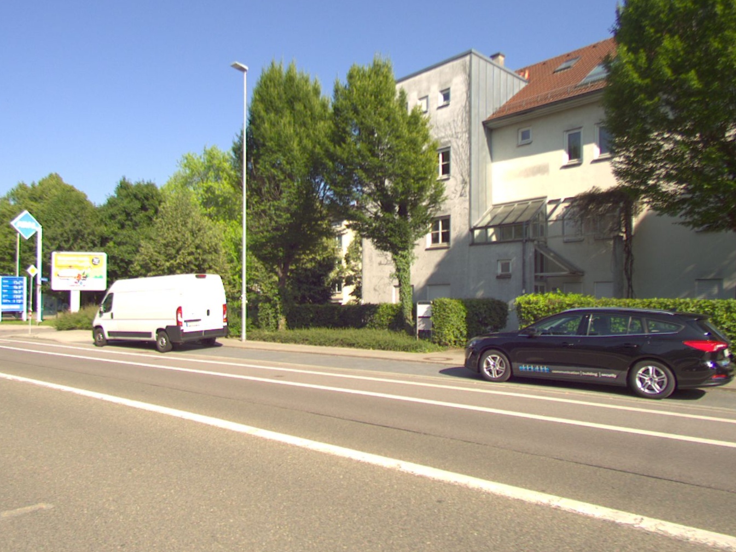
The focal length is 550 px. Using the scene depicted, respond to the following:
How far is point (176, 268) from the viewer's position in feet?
105

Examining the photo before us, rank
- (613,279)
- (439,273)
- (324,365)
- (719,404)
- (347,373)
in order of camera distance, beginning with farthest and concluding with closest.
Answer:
(439,273) → (613,279) → (324,365) → (347,373) → (719,404)

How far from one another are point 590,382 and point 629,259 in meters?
10.3

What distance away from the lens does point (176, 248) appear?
1277 inches

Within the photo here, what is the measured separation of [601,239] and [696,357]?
39.0 ft

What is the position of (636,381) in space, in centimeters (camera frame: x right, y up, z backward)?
(442, -169, -934)

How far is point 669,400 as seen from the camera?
30.1 ft

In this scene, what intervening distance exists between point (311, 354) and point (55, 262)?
107ft

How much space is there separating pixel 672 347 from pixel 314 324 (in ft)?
51.9

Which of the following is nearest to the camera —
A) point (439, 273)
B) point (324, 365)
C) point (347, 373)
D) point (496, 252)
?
point (347, 373)

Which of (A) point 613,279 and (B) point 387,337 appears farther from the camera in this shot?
(A) point 613,279

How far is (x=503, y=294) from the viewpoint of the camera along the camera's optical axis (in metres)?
20.9

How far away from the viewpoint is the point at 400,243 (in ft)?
58.3

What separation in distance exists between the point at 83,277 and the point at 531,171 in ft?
112

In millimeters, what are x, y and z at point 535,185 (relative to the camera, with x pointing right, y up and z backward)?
(6446, 3406, -21806)

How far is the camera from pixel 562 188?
69.0 feet

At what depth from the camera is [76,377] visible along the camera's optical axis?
10507mm

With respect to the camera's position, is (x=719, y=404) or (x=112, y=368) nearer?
(x=719, y=404)

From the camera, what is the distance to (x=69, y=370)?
1188 cm

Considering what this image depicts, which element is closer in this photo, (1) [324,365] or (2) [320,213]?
(1) [324,365]

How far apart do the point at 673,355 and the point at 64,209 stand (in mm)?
47244

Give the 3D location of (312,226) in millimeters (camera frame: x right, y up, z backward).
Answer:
(-2087, 1825, -20464)

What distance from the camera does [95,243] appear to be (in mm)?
42502
